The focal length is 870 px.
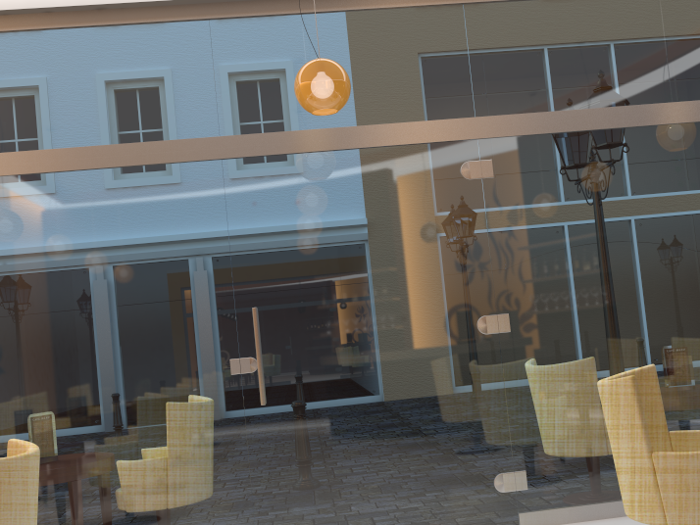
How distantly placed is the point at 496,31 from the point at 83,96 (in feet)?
8.71

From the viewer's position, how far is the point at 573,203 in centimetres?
561

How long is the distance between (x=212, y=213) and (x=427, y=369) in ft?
5.48

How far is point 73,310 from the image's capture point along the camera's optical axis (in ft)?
17.6

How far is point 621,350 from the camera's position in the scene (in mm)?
5535

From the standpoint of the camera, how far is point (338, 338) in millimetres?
5436

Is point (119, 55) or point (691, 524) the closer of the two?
point (691, 524)

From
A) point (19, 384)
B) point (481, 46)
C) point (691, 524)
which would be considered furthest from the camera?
point (481, 46)

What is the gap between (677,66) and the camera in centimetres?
573

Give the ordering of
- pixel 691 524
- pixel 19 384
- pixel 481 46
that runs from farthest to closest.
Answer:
1. pixel 481 46
2. pixel 19 384
3. pixel 691 524

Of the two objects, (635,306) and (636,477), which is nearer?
(636,477)

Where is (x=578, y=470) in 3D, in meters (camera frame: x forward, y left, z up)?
(5.45, -1.46, -1.33)

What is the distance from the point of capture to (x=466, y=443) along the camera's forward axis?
17.8 feet

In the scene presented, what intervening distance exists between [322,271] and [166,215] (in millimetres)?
1024

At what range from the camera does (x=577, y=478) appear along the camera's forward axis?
5.44m

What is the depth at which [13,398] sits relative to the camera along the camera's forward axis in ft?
17.4

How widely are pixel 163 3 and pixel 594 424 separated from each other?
3.81 m

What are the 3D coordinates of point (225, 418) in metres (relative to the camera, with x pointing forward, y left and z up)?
(5.35, 0.77, -0.96)

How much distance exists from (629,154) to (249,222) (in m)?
2.51

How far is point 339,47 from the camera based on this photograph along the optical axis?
5610mm

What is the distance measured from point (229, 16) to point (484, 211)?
6.68 ft

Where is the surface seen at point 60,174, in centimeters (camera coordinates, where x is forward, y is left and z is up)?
(543, 178, 54)

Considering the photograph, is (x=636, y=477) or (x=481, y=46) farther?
(x=481, y=46)
